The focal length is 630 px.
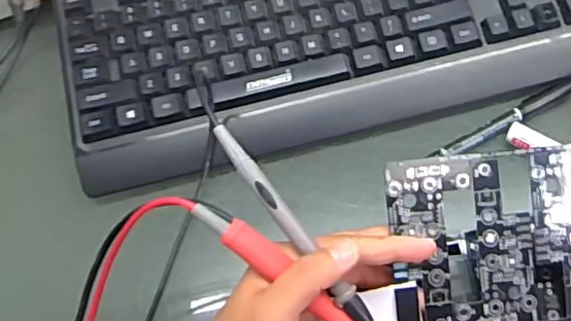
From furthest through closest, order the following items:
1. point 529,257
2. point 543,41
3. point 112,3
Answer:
point 112,3
point 543,41
point 529,257

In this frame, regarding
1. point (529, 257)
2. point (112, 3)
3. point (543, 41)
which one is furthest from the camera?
point (112, 3)

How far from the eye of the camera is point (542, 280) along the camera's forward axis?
36.2 centimetres

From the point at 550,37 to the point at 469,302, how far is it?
0.690ft

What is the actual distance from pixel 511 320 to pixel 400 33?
0.211 metres

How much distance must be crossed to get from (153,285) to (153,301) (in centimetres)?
1.0

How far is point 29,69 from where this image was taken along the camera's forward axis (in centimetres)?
50.9

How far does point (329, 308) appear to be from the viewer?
12.61 inches

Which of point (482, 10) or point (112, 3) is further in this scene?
point (112, 3)

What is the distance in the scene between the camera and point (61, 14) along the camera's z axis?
1.581ft

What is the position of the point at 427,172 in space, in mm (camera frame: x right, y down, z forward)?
(80, 7, 343)

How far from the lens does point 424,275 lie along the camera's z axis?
1.134 ft

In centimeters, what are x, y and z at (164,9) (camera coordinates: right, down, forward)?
(-8.3, -10.8, 46.8)

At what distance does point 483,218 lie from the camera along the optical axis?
0.342 meters

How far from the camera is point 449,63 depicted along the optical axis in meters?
0.433

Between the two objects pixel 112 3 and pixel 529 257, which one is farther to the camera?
pixel 112 3

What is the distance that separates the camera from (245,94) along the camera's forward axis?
438 mm

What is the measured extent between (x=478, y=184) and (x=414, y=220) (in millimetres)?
42

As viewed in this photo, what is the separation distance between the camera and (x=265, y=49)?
17.66 inches

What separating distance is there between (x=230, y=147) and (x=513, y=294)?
0.588 feet

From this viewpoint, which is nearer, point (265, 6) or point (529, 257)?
point (529, 257)

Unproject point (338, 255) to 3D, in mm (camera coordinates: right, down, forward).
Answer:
(28, 47, 311)

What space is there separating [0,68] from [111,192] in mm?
137
